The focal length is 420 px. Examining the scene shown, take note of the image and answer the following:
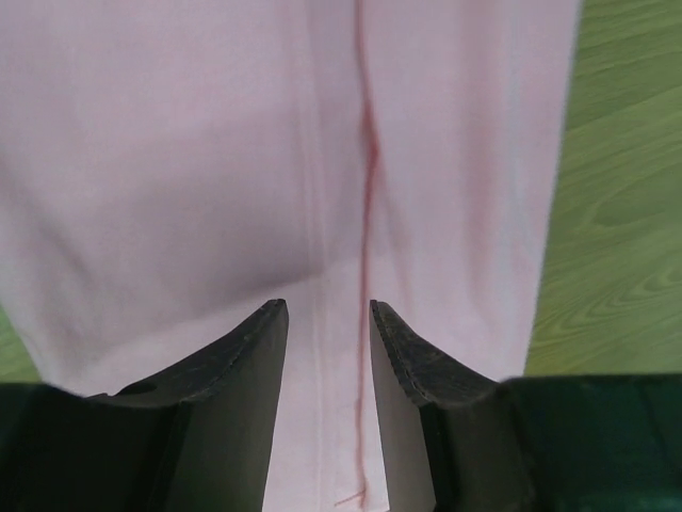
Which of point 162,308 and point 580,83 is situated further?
point 580,83

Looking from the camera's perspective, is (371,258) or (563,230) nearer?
(371,258)

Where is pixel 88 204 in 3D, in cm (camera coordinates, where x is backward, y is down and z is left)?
(-13.4, -1.9, 8.2)

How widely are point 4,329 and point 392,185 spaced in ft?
0.488

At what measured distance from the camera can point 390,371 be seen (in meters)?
0.088

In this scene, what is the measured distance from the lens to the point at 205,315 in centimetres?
16.4

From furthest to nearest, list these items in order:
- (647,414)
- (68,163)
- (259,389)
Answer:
(68,163), (259,389), (647,414)

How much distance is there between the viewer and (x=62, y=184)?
12.8 centimetres

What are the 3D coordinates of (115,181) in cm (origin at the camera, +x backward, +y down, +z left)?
(-13.4, -2.6, 7.4)

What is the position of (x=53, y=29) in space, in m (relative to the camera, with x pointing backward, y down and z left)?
(-0.113, -0.064, 0.079)

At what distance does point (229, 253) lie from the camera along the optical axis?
0.516 ft

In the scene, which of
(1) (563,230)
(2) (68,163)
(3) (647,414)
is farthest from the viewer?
(1) (563,230)

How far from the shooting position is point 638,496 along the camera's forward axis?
0.094ft

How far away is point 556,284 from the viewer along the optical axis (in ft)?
0.773

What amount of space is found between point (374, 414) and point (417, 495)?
0.519 feet

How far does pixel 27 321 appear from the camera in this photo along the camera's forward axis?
142 mm

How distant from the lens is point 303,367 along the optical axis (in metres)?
0.192

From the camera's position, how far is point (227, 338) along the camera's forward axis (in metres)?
0.105

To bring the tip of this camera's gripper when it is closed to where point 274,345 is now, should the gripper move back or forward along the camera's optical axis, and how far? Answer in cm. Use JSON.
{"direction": "back", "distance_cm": 2.6}

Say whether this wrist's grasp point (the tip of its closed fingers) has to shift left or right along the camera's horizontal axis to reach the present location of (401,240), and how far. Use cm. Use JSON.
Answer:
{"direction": "right", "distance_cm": 3.1}

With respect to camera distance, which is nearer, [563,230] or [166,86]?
[166,86]

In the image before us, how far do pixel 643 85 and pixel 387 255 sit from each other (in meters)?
0.149

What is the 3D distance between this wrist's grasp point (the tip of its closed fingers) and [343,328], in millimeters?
45

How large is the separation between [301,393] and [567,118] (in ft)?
0.580

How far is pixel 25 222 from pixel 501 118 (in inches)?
7.04

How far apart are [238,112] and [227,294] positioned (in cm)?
6.9

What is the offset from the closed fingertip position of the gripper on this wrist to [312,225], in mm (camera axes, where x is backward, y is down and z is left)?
(-15, -31, 6)
